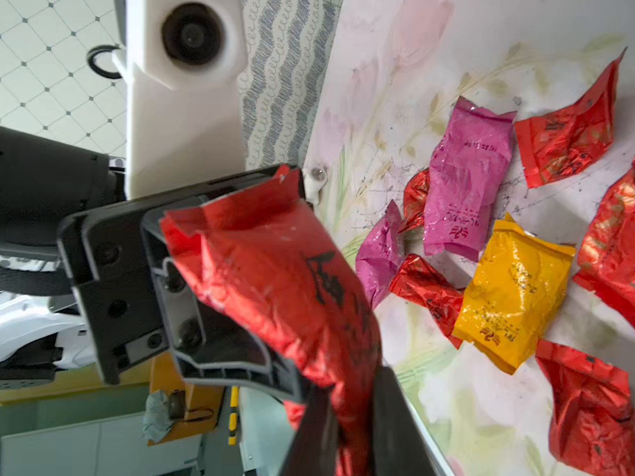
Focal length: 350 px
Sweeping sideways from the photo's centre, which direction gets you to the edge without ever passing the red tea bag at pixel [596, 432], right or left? Left.
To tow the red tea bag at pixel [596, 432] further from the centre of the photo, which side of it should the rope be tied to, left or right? Right.
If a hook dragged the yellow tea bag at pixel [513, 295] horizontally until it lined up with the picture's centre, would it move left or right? Left.
